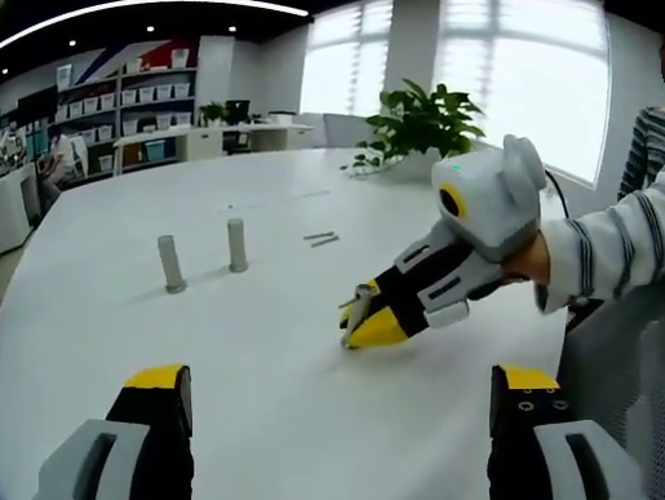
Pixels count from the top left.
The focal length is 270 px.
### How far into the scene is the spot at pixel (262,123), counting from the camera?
About 3.36 meters.

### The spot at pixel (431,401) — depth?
About 0.19 meters.

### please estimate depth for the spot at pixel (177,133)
About 2.34 meters.

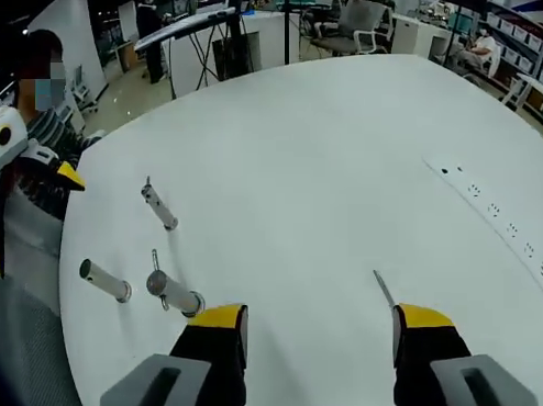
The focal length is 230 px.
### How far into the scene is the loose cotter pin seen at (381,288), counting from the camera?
About 0.18 meters.

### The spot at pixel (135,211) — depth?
About 0.28 meters.

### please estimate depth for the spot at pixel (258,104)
About 0.40 meters.

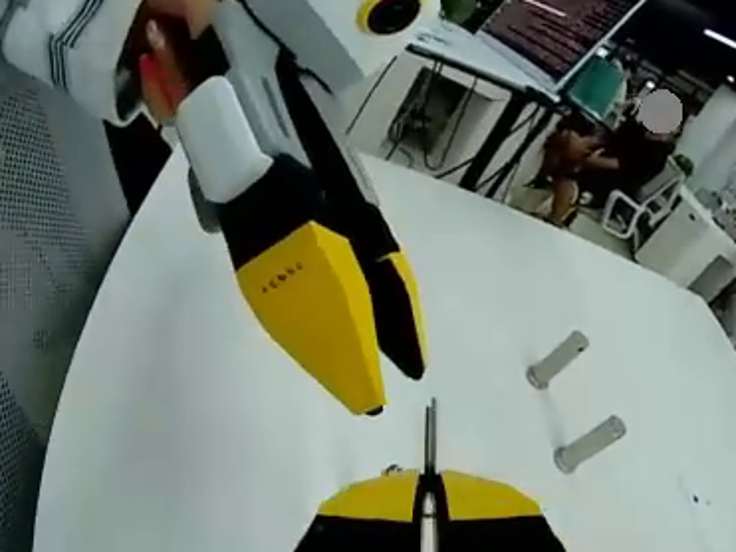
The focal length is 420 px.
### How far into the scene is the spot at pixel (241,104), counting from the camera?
About 0.10 meters.

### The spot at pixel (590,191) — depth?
About 1.99 meters.

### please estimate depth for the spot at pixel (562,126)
About 1.99 meters.

